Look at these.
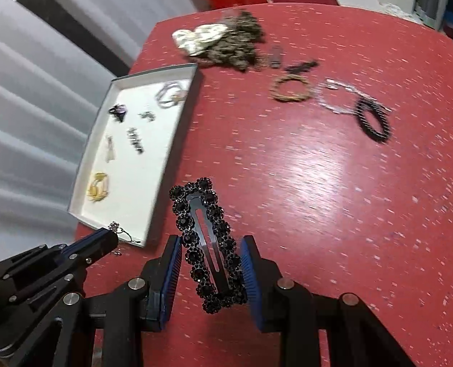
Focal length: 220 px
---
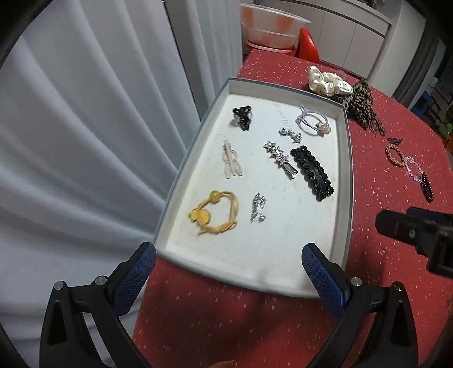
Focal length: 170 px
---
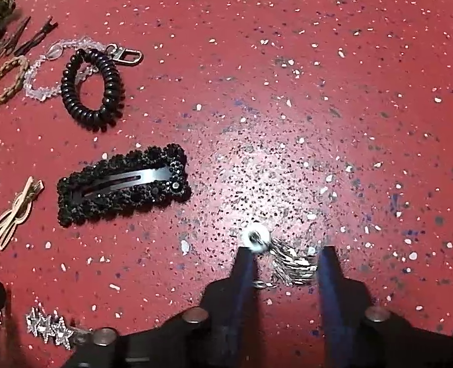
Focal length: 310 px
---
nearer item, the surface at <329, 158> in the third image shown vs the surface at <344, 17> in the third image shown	surface at <329, 158> in the third image shown
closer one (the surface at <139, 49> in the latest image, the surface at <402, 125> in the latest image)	surface at <402, 125> in the latest image
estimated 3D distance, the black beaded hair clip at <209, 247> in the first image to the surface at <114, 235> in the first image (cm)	11.1
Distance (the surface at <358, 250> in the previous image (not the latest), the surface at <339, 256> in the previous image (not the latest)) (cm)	5.2
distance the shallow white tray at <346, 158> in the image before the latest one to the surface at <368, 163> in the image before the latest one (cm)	7.0
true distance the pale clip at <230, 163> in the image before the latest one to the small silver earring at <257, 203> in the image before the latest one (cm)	6.4
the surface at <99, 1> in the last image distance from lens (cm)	22.2
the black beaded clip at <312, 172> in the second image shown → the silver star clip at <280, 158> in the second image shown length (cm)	4.7
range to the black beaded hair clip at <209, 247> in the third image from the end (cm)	12.0
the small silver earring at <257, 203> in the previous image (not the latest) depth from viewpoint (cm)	21.1
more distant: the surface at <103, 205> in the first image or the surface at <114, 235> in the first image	surface at <103, 205> in the first image
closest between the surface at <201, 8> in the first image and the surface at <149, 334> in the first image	surface at <149, 334> in the first image
